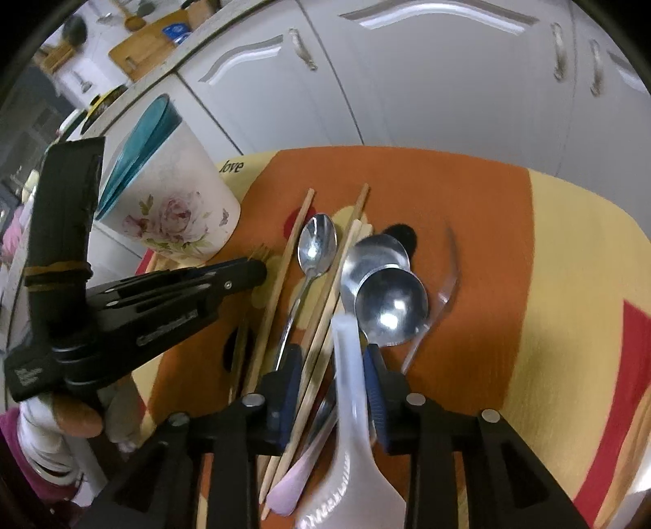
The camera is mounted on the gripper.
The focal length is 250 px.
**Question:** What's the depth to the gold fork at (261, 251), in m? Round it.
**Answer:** 0.20

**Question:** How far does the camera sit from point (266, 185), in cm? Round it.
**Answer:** 24

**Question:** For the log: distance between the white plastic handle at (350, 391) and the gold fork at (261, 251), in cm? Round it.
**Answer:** 14

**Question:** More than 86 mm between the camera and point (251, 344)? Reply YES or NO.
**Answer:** YES

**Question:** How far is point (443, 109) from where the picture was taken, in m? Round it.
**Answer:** 0.34

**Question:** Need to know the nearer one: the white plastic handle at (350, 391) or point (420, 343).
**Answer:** white plastic handle at (350, 391)

